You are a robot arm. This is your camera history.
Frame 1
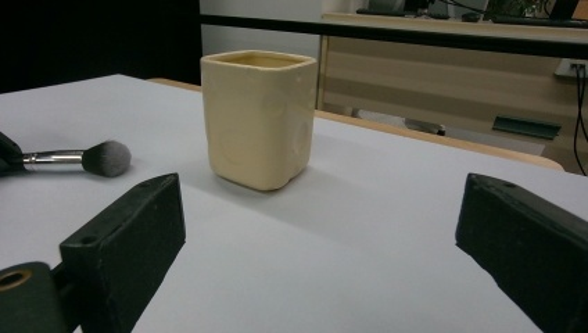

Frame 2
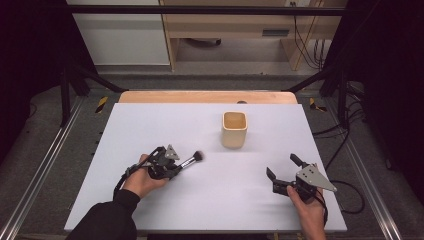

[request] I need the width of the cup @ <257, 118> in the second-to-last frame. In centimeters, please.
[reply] It's about 9.6 cm across.
